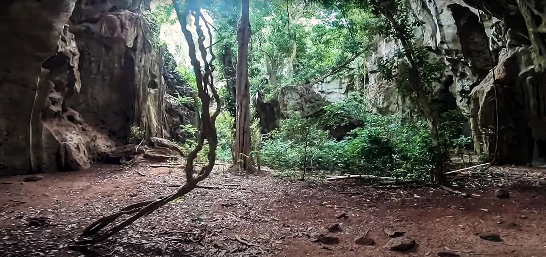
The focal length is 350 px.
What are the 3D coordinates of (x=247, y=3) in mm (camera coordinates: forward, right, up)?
(9523, -701, 3402)

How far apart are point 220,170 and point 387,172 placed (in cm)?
459

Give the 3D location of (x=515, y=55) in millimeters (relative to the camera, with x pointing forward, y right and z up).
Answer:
(10508, 7299, 2189)

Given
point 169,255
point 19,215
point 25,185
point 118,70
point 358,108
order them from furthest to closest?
point 358,108, point 118,70, point 25,185, point 19,215, point 169,255

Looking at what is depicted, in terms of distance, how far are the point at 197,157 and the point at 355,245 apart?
25.6 ft

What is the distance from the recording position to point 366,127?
39.2ft

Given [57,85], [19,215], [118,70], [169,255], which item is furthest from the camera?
[118,70]

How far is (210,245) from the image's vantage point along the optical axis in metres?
4.29

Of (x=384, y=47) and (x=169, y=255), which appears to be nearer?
(x=169, y=255)

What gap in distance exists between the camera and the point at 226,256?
157 inches

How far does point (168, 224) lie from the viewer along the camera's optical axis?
16.7 ft

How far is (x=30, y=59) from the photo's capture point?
7.51 meters

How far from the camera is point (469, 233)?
4.62 metres

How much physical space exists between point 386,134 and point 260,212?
479 cm

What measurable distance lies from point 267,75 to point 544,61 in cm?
1179

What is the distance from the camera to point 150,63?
13.0 m

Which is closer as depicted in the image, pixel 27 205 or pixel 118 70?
pixel 27 205

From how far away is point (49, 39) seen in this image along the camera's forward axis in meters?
7.20

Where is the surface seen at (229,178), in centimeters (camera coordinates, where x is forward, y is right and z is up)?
(897, -112, -128)

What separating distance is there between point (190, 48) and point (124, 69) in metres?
8.65

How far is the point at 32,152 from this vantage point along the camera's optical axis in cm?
860

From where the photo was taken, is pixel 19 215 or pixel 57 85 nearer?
pixel 19 215

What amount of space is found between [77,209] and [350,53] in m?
13.0
